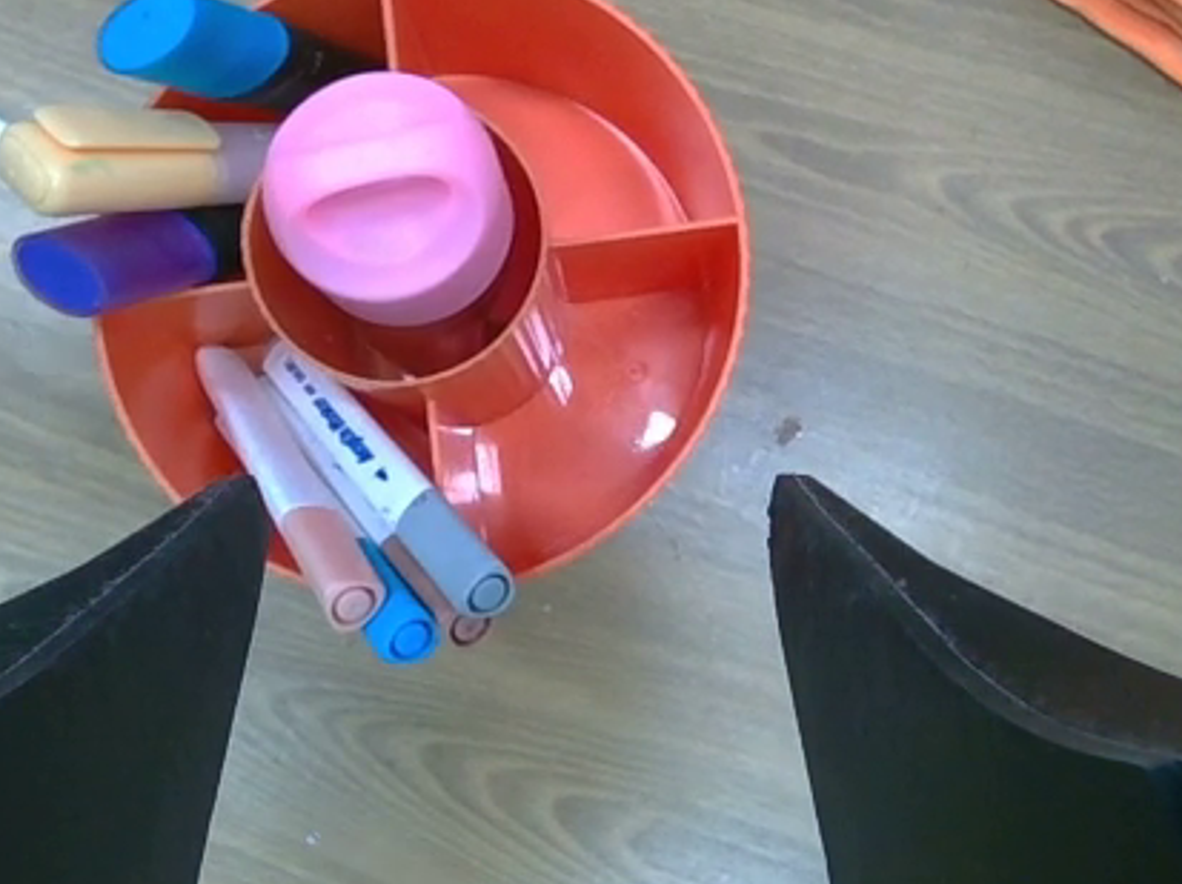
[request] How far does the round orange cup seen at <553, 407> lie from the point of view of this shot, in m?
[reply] 0.332 meters
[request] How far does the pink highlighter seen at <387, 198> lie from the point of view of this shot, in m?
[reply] 0.188 meters
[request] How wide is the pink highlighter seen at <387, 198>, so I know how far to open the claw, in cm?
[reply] 4.7 centimeters
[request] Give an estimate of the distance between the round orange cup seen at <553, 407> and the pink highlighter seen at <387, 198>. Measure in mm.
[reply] 152 millimeters
